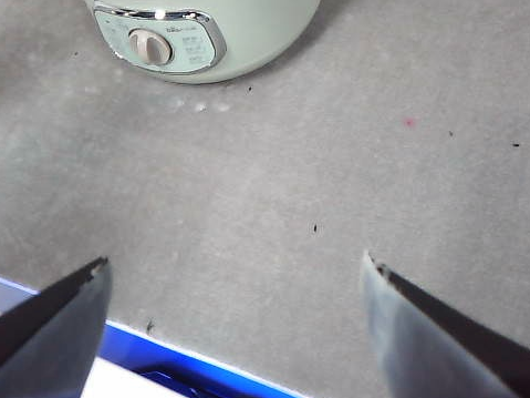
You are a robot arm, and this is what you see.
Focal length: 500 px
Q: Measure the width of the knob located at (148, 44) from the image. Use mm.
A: 38 mm
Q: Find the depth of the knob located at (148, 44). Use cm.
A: 43.4 cm
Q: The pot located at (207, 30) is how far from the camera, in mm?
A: 422 mm
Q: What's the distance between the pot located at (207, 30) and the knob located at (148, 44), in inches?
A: 2.1 in
